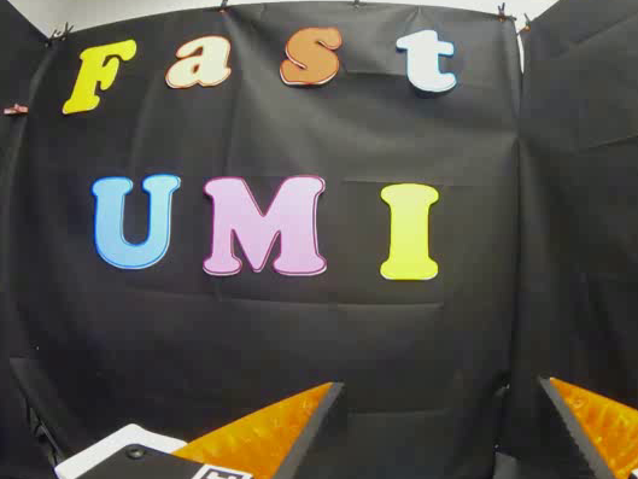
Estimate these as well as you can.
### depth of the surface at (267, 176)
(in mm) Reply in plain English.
The surface at (267, 176) is at a depth of 1128 mm.

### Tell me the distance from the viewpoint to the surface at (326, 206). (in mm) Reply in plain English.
In camera coordinates, the surface at (326, 206) has a depth of 1103 mm.

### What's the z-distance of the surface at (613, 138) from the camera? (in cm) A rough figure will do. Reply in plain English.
The surface at (613, 138) has a depth from the camera of 71 cm.

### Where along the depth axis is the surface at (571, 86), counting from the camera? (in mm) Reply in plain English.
The camera sees the surface at (571, 86) at a depth of 853 mm.

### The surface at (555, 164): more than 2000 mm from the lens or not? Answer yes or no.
No

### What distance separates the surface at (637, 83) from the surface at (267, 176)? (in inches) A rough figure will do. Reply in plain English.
The distance separating the surface at (637, 83) and the surface at (267, 176) is roughly 40 in.

